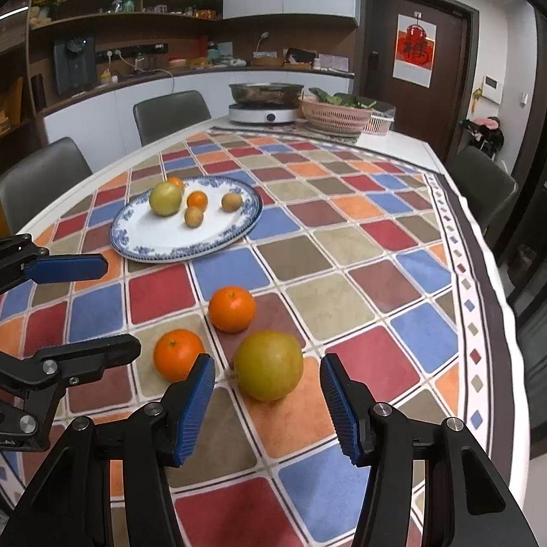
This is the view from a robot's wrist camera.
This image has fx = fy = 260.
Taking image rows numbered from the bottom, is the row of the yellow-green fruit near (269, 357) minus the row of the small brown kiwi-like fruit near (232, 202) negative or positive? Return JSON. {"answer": "negative"}
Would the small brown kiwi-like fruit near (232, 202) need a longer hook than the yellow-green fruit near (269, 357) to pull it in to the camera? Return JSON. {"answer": "yes"}
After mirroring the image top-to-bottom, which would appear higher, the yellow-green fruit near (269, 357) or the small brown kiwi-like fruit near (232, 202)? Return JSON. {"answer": "the yellow-green fruit"}
